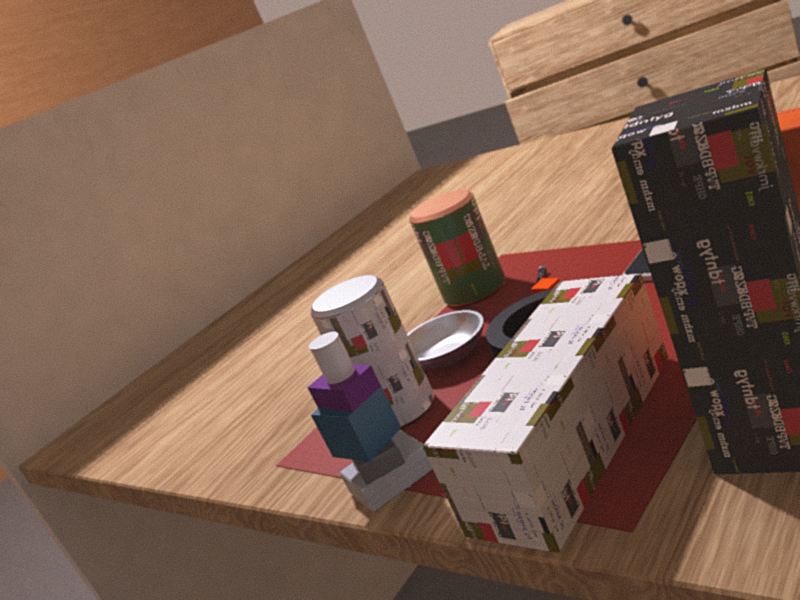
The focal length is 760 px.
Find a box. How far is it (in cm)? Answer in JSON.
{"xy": [724, 261], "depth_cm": 38.3}
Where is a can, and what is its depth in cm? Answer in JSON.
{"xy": [376, 342], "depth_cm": 61.3}
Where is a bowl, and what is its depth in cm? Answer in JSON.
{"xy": [446, 338], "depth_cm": 75.7}
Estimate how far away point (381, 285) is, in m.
0.62
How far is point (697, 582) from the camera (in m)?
0.39
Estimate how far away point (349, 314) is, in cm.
60.2
